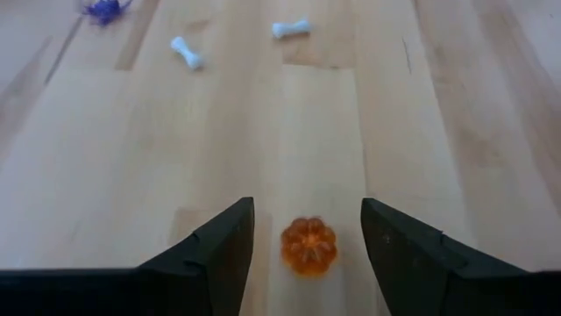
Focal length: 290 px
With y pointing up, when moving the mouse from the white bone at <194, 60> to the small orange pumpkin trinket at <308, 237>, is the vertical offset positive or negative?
negative

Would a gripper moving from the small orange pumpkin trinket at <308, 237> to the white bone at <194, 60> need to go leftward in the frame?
yes

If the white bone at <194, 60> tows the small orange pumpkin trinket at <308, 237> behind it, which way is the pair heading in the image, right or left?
left

